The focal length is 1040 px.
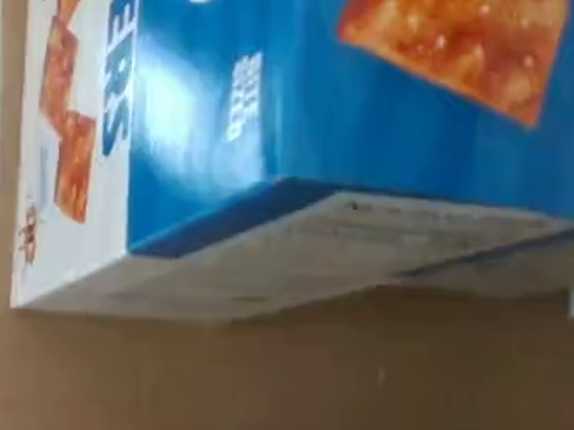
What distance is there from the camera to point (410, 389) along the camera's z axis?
39.8 cm

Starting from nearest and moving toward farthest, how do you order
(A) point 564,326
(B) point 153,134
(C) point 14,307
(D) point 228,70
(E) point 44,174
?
(D) point 228,70 → (B) point 153,134 → (E) point 44,174 → (C) point 14,307 → (A) point 564,326

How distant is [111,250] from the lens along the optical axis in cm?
23.0

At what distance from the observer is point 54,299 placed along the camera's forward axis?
11.96 inches

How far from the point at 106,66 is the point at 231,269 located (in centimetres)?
5.8

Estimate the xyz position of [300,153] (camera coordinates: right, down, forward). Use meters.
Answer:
(0.002, -0.009, 0.151)

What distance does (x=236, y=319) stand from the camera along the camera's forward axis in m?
0.370

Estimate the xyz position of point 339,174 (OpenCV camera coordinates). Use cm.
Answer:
(0.7, -0.6, 15.1)

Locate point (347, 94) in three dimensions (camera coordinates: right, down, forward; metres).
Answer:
(0.009, -0.017, 0.154)

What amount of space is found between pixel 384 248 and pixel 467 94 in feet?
0.174

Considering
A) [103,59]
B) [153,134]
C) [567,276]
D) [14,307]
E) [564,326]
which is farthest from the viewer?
[564,326]

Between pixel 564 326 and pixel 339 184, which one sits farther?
pixel 564 326

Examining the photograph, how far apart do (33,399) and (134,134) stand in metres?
0.145

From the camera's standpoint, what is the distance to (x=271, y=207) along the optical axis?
0.553 ft

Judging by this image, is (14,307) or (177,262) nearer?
(177,262)

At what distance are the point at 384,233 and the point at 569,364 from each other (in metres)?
0.269

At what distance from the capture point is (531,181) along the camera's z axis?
161 mm

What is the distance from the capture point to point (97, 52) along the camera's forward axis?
0.257 m

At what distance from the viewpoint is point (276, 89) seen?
158mm

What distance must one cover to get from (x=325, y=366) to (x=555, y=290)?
0.104m

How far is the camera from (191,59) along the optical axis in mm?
196

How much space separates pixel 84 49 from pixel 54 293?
6.9 centimetres

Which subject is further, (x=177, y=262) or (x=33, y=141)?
(x=33, y=141)
